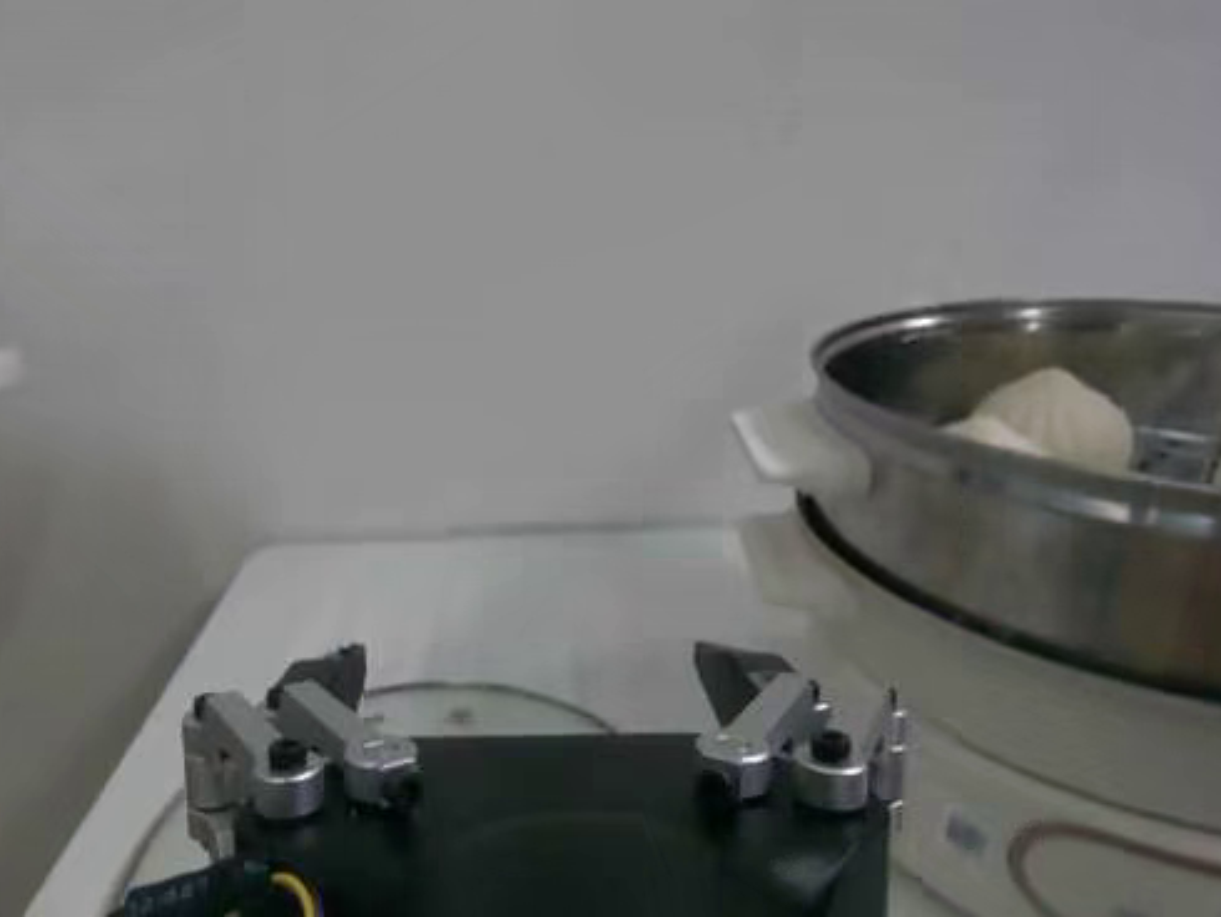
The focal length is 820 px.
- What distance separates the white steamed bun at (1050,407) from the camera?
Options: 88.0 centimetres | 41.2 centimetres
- 41.2 centimetres
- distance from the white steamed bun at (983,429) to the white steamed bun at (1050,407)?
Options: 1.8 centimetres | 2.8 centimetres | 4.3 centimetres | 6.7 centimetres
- 6.7 centimetres
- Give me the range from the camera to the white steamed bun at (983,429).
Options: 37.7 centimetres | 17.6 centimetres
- 37.7 centimetres
